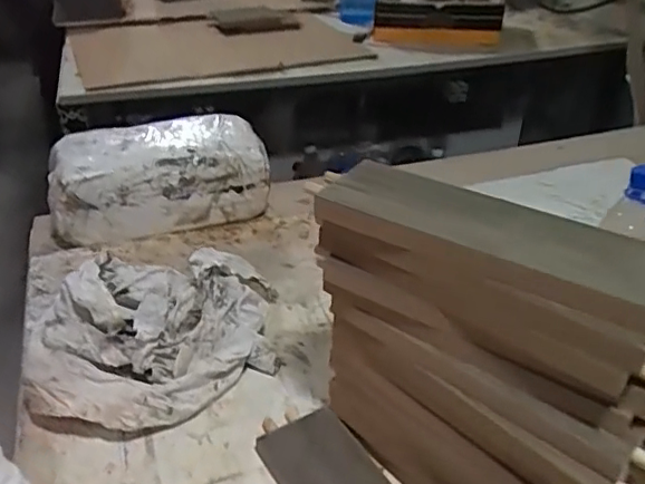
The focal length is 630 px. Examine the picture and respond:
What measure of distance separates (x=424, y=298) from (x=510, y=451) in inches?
3.95

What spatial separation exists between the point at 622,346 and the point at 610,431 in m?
0.059

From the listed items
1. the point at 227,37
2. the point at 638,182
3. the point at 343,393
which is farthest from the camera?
the point at 227,37

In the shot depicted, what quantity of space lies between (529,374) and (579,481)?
6.0 cm

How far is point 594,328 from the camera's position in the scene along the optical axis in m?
0.317

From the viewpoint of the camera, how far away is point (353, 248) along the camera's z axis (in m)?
0.407

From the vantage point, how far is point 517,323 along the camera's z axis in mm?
343

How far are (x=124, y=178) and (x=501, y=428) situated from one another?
1.732ft

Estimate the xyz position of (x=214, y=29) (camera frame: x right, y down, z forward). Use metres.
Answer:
(-0.347, -0.685, 2.019)

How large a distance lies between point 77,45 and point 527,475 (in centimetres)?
176.5

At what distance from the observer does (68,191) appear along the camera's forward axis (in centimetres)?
70.9

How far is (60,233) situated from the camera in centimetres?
74.2

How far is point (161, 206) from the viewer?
2.503 ft

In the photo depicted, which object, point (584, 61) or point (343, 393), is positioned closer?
point (343, 393)

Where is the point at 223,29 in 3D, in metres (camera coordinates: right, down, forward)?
(-0.322, -0.692, 2.039)

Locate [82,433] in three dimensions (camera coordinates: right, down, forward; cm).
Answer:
(-19.8, 15.8, 51.6)

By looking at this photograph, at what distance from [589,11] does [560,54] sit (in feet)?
0.448

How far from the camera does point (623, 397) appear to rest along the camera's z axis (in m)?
0.326

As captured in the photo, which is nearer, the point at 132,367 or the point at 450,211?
the point at 450,211

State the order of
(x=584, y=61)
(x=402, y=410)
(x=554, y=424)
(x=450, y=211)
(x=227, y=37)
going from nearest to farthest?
1. (x=554, y=424)
2. (x=450, y=211)
3. (x=402, y=410)
4. (x=584, y=61)
5. (x=227, y=37)

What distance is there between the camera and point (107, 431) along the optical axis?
1.676ft

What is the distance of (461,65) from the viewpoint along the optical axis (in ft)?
4.964

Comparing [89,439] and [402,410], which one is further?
[89,439]
